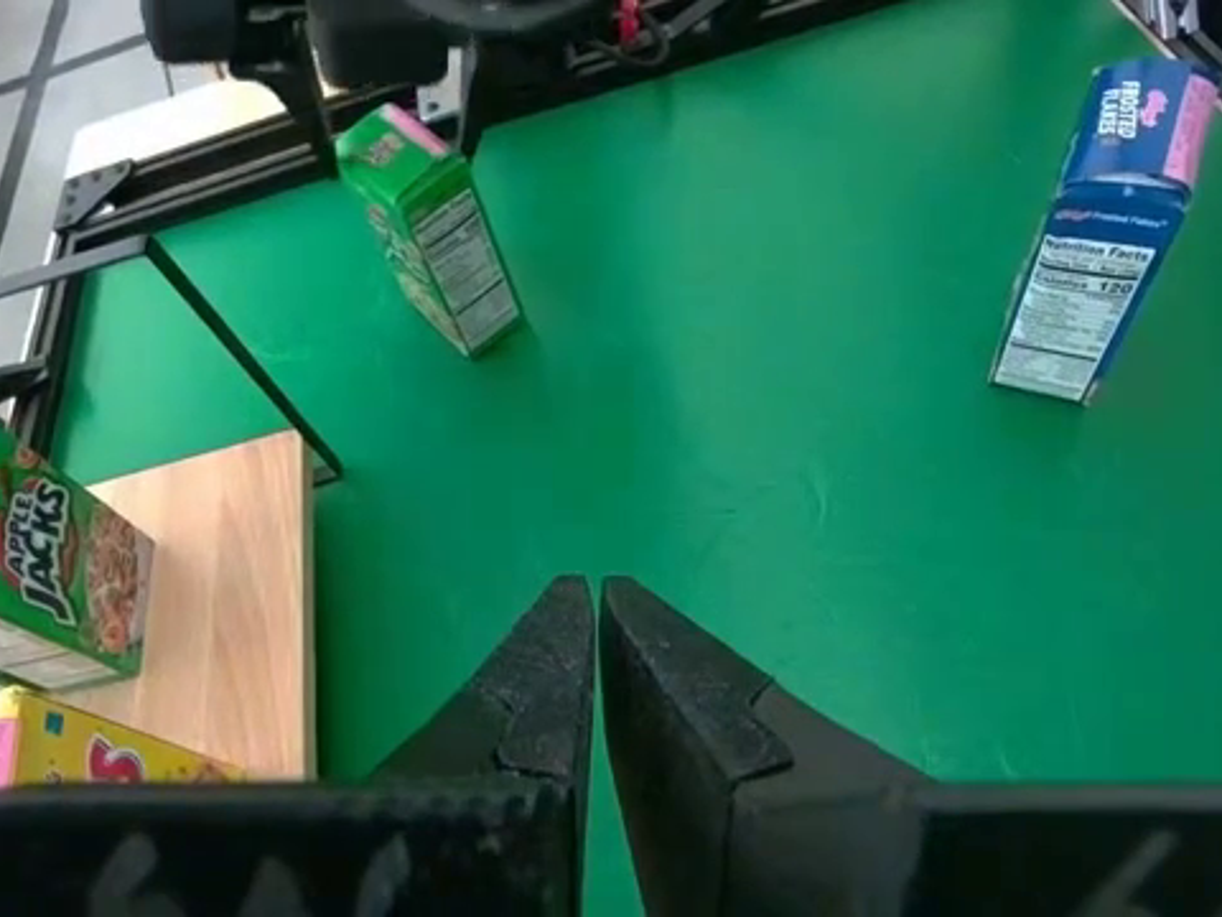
**Question:** Before I go further, how long is the blue cereal box at (1149, 105)?
[A] 76.8 centimetres [B] 24.3 centimetres [C] 13.7 centimetres [D] 43.2 centimetres
**Answer:** [C]

**Question:** Which is the far one, the blue cereal box at (1149, 105) or the green box at (406, 174)?
[A] the green box [B] the blue cereal box
**Answer:** [A]

